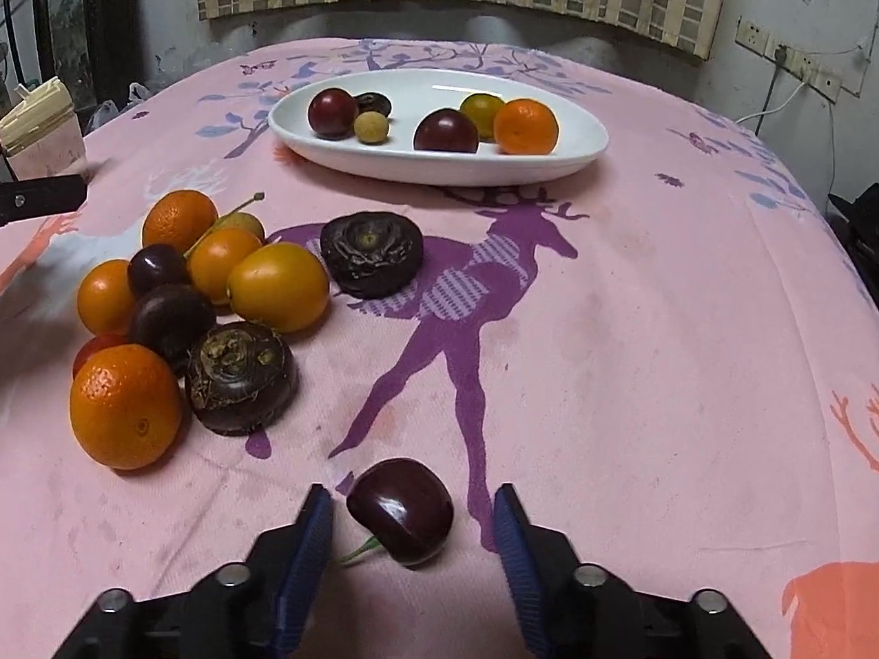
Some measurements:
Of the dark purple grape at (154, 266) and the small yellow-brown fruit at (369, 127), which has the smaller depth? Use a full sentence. Of the dark purple grape at (154, 266) and the small yellow-brown fruit at (369, 127), nearest the camera position is the dark purple grape.
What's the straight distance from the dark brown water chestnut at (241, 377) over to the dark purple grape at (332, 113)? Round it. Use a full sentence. Measured point to point, the dark brown water chestnut at (241, 377) and the dark purple grape at (332, 113) are 9 inches apart.
